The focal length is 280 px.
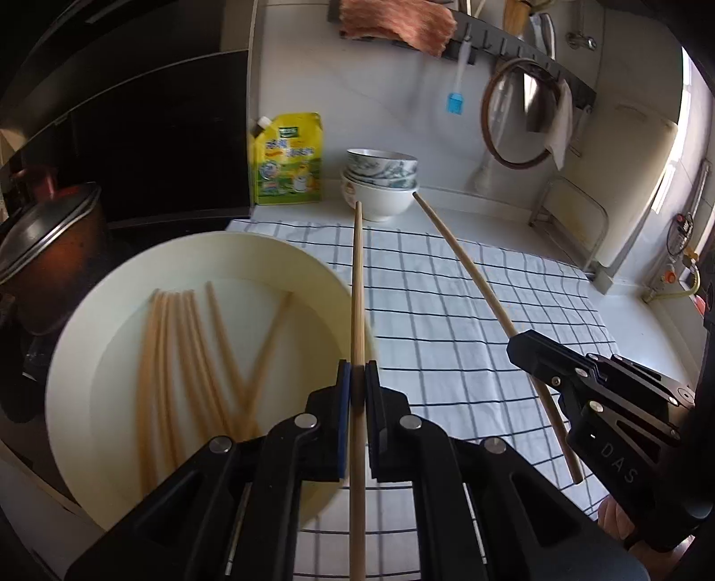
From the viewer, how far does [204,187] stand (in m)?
0.395

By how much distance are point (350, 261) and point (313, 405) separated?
296 millimetres

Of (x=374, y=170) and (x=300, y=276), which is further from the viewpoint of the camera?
(x=374, y=170)

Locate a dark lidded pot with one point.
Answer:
(49, 250)

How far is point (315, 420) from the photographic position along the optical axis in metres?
0.077

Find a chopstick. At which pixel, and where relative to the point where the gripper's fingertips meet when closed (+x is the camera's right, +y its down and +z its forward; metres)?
(357,286), offset (0.001, -0.042, 0.023)

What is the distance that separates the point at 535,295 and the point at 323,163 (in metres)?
0.444

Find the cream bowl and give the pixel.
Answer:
(89,340)

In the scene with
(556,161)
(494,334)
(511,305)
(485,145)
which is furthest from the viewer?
(485,145)

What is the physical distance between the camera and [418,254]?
1.301ft

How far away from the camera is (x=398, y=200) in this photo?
41.5 centimetres

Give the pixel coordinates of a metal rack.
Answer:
(602, 226)

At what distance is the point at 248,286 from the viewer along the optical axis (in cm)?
27.7

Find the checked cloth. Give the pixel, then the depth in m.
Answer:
[469,335], 0.302 m

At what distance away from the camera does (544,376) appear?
0.116m

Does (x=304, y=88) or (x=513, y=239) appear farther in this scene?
(x=513, y=239)

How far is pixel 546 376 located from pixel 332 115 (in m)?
0.497

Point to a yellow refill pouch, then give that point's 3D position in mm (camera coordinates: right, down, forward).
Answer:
[288, 158], at (-125, -256, 439)

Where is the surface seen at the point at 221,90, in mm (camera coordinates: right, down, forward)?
(-204, -316, 284)

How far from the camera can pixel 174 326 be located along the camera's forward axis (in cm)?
22.7

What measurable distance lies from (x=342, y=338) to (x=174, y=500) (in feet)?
0.648

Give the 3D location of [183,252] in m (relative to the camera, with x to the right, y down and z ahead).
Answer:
(-0.186, -0.050, 0.247)

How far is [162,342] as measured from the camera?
21.0 centimetres
